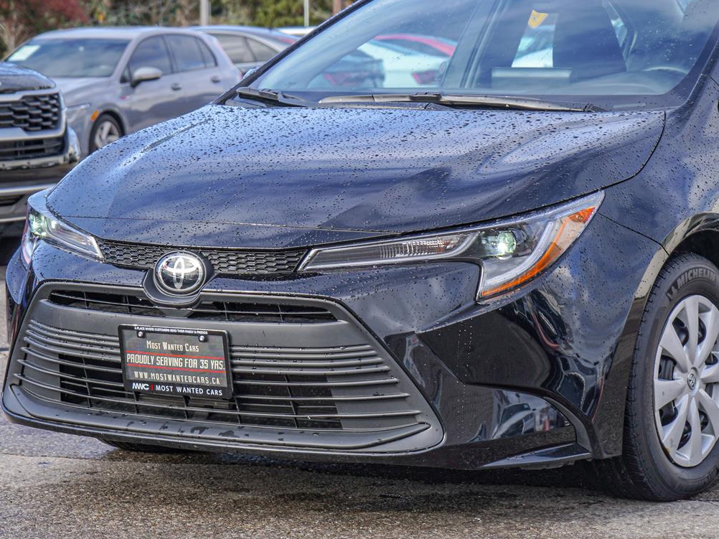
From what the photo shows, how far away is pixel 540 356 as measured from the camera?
4016 mm

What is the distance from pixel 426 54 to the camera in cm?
526

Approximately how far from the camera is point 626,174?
4.23 meters

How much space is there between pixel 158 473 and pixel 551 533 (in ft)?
4.28

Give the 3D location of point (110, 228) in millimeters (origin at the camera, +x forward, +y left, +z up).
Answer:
(4309, 661, 109)

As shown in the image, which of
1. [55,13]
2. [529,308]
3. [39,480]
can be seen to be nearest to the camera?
[529,308]

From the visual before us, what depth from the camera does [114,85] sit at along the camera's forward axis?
52.8 feet

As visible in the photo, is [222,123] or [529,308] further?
[222,123]

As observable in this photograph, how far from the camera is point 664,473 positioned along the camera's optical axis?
4386 mm

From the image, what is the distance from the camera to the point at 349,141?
4.48 m

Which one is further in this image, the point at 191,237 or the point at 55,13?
the point at 55,13

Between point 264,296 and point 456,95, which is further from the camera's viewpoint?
point 456,95

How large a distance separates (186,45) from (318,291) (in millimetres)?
13963

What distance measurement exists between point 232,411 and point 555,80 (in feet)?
5.04

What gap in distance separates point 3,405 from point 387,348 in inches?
48.1

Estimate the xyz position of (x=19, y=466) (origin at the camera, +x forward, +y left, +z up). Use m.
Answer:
(4.97, 1.04, -0.61)

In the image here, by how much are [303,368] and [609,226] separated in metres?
0.86

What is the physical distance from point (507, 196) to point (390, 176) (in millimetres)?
321

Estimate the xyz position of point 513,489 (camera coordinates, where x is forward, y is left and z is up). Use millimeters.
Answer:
(4665, -444, -633)

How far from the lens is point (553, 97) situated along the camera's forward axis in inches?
188

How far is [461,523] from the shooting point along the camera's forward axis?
14.0ft

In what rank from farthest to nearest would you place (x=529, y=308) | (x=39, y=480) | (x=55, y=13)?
(x=55, y=13)
(x=39, y=480)
(x=529, y=308)

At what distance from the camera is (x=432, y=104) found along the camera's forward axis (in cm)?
487
